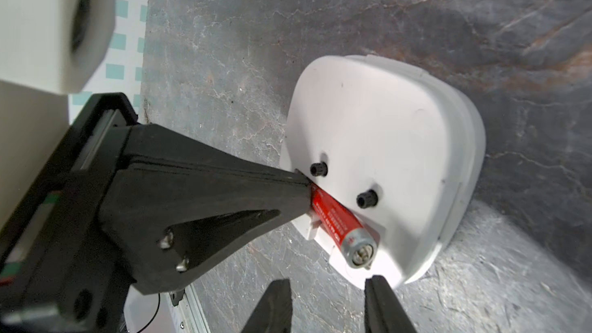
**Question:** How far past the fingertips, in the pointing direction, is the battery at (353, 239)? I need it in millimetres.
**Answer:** 22 millimetres

